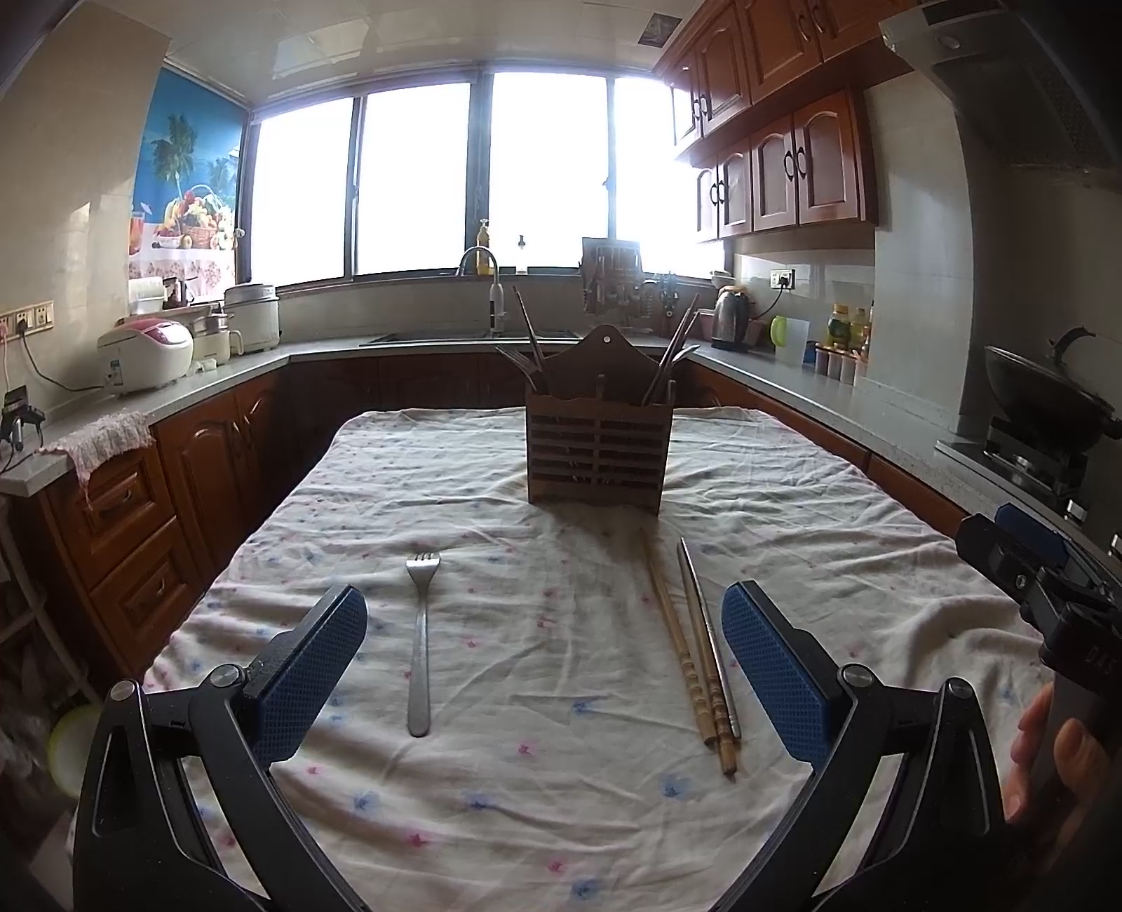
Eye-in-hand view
1. For a narrow frame that holds only half the photo, right or left, which half should go in so the kettle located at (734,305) is included?
right
2. Does the kettle come after or before the image centre in a right-to-left scan?
before
